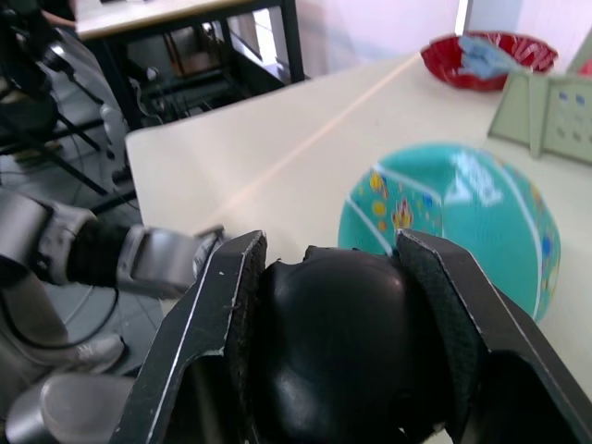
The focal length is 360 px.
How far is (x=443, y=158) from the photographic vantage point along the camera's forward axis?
0.910ft

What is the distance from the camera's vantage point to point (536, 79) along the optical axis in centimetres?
45.2

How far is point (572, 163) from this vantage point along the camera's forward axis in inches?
18.86

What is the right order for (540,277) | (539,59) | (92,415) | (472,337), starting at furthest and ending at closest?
(539,59) > (92,415) > (540,277) > (472,337)

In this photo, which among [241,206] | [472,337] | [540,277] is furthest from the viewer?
[241,206]

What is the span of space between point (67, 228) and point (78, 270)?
0.123 ft

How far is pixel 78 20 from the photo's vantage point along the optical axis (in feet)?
4.167

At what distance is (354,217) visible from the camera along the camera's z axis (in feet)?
1.090

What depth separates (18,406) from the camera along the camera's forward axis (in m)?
0.379

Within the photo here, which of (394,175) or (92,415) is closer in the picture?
(394,175)

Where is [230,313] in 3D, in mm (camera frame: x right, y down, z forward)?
(-12, 16, 62)

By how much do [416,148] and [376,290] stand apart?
0.256 m

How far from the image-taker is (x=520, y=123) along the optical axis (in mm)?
498

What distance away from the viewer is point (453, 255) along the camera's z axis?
0.071 m

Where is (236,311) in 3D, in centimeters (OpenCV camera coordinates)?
(-1.1, 1.7, 6.4)

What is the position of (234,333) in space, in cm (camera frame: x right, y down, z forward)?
(-1.1, 2.0, 6.2)

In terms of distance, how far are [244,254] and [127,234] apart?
0.284 m

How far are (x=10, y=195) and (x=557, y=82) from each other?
0.602 m

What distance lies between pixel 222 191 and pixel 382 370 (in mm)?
501

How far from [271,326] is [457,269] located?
3.7cm

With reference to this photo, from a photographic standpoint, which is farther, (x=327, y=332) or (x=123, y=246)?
(x=123, y=246)

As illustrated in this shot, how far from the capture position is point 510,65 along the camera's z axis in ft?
2.001

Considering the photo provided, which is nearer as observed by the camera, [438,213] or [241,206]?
[438,213]
